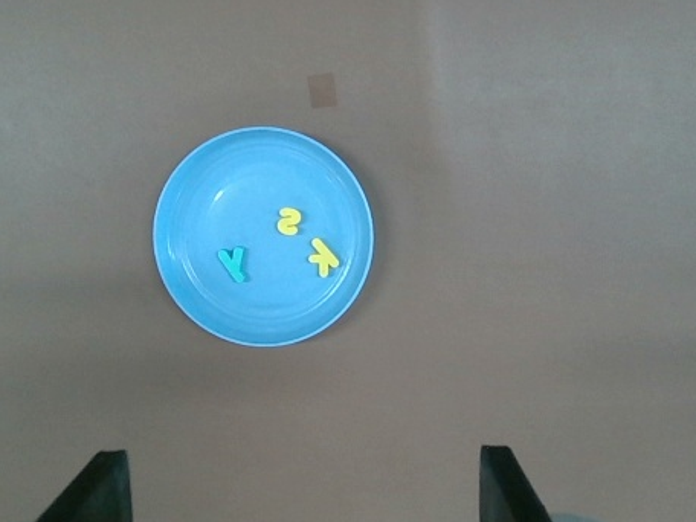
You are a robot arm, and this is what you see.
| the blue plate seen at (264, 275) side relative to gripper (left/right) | Left |
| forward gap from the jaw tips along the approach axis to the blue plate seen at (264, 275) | 38.8 cm |
